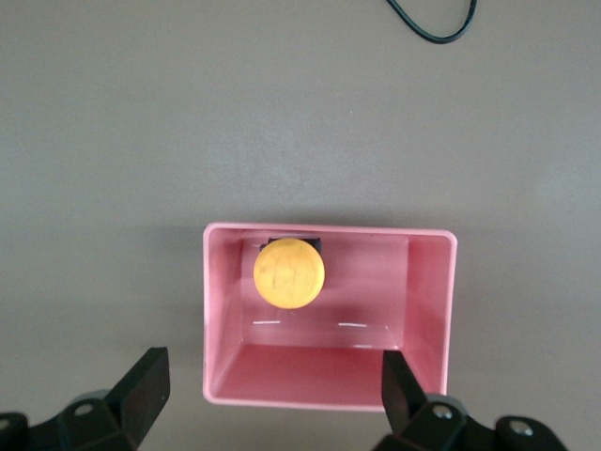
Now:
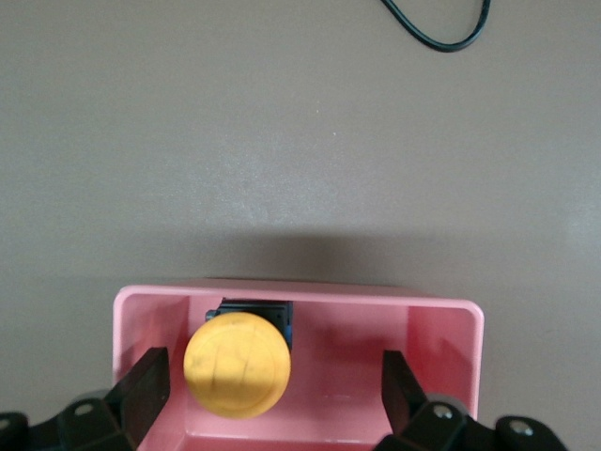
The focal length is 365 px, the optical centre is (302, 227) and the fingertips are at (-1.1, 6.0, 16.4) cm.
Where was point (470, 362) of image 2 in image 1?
[447, 274]
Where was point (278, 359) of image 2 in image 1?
[316, 268]
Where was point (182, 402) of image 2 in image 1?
[239, 317]
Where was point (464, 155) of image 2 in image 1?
[454, 127]
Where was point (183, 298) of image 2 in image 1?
[240, 238]
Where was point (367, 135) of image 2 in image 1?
[377, 113]
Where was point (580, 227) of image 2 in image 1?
[546, 183]
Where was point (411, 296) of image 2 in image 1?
[409, 228]
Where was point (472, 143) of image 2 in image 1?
[460, 117]
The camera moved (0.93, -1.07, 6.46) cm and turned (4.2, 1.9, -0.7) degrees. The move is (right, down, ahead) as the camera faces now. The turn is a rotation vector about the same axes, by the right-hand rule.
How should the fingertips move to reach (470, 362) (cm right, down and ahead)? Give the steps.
Match in image 1: (447, 274)
Lens distortion: small
Without the rotation = (447, 274) rotated by (-4.2, -1.9, 0.7) degrees = (434, 302)
Shift in y = 302 - 362 = -60 px
Pixels from centre = 302 - 227 = 75 px
Depth = (focal length · move down - pixels from centre · move ahead) / shift = (365 · (-1.07) - 75 · 6.46) / (-60) = (-390.55 - 484.5) / (-60) = -875.05 / (-60) = 14.6 cm
Right of the camera = (x - centre x) · depth / focal length = (470 - 302) · 14.6 / 365 = 6.7 cm
Down from the camera = (y - centre y) · depth / focal length = (362 - 227) · 14.6 / 365 = 5.4 cm
Offset = (right, down, depth) - fingertips = (6.7, 5.4, 14.6) - (-1.1, 6.0, 16.4) = (7.8, -0.6, -1.8) cm
If I closed now, would that point be between the fingertips? no
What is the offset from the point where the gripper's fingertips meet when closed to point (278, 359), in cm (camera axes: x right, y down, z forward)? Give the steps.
Match in image 1: (316, 268)
Lens distortion: small
Without the rotation = (316, 268) rotated by (-4.2, -1.9, 0.7) degrees = (303, 295)
Shift in y = 295 - 359 = -64 px
Pixels from centre = 295 - 227 = 68 px
Depth = (focal length · move down - pixels from centre · move ahead) / shift = (365 · (-1.07) - 68 · 6.46) / (-64) = (-390.55 - 439.28) / (-64) = -829.83 / (-64) = 13.0 cm
Right of the camera = (x - centre x) · depth / focal length = (278 - 302) · 13.0 / 365 = -0.9 cm
Down from the camera = (y - centre y) · depth / focal length = (359 - 227) · 13.0 / 365 = 4.7 cm
Offset = (right, down, depth) - fingertips = (-0.9, 4.7, 13.0) - (-1.1, 6.0, 16.4) = (0.2, -1.3, -3.4) cm
If I closed now, would that point be between the fingertips? maybe
